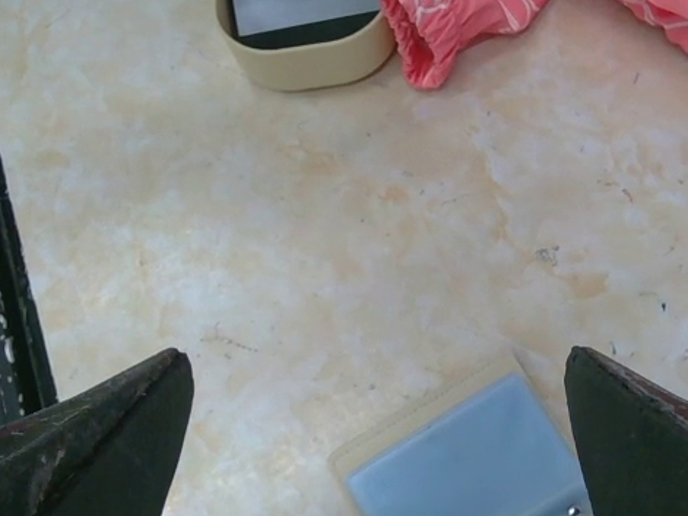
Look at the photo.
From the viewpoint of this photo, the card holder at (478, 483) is 28 cm away.
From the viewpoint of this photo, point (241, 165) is 37 cm away.
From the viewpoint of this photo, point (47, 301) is 37 cm away.
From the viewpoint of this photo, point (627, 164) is 33 cm away.
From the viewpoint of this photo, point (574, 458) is 28 cm away.
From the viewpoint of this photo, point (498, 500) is 28 cm away.
